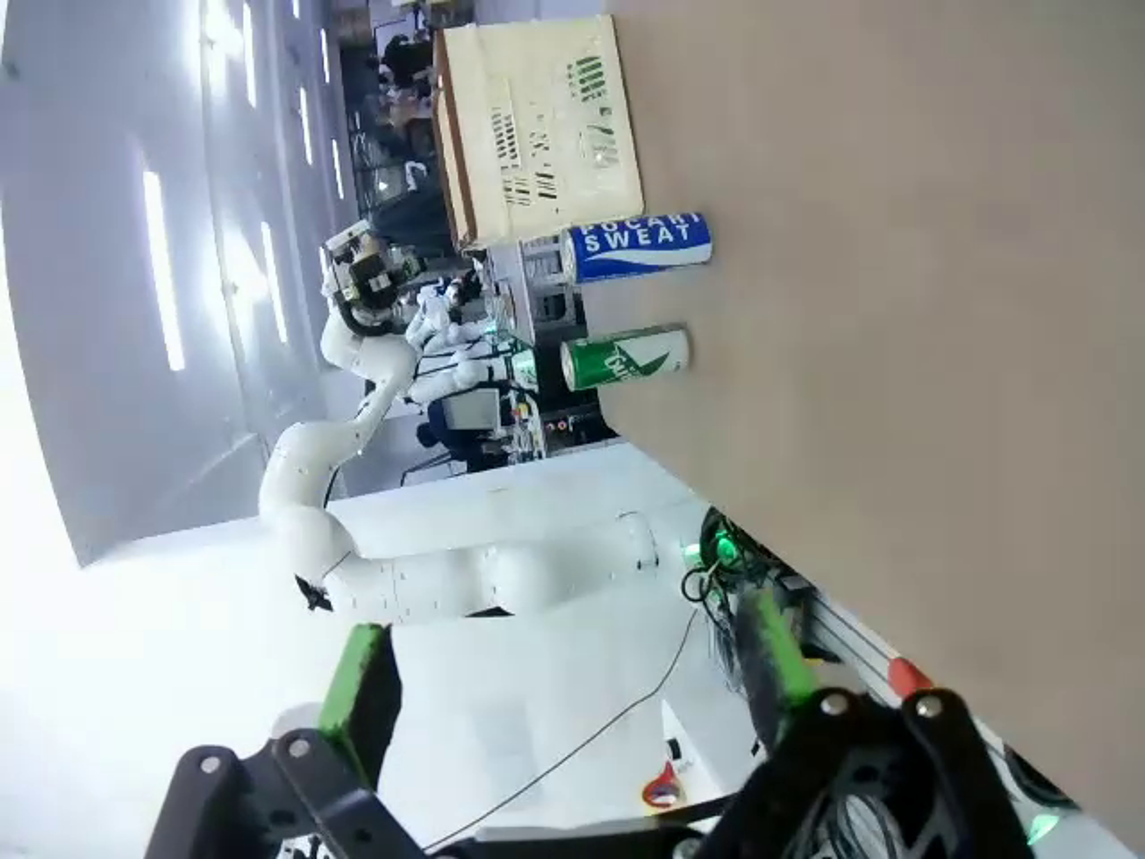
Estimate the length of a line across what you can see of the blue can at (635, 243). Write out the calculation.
Physical span ≈ 5.2 cm
Endpoints: (632, 218), (640, 275)
Span in the image = √((640 - 632)² + (275 - 218)²) = 58 px
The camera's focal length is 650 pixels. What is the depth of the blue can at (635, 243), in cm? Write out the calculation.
Depth = focal length × physical span / span in the image = 650 × 5.2 / 58 = 58.3 cm
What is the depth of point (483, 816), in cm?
223.0
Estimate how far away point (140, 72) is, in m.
2.357
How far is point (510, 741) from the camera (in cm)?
217.3
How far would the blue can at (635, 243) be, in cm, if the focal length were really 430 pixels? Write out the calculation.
Depth = focal length × physical span / span in the image = 430 × 5.2 / 58 = 38.6 cm
